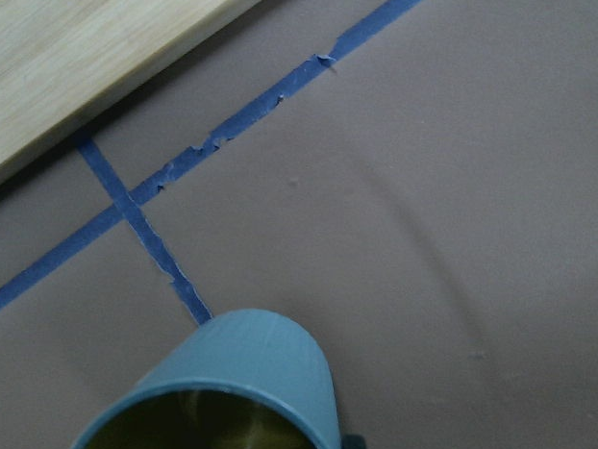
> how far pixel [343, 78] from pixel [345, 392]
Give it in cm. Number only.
16.0
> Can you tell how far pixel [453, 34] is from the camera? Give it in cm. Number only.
21.5
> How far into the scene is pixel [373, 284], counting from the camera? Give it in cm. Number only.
22.5
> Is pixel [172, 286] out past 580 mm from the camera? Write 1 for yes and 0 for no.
0
